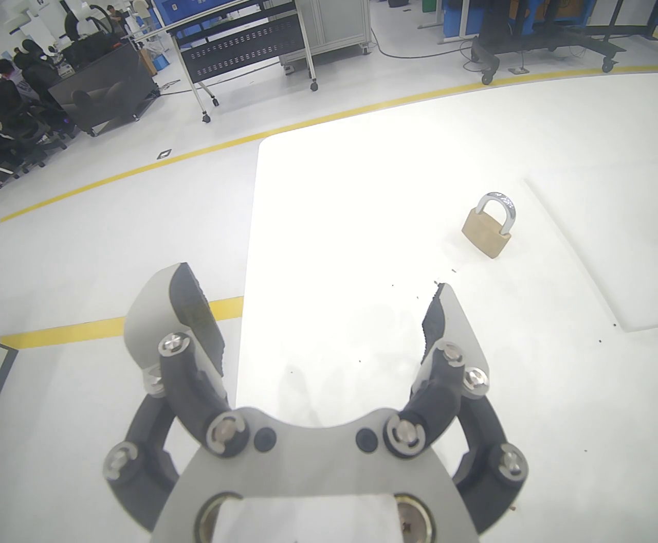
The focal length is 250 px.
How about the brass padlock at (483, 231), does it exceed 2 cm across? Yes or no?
yes
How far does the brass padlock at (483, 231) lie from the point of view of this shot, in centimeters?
23.9 cm
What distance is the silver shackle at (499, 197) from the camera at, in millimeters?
208 mm
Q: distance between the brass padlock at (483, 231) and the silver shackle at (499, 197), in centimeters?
4.0 cm
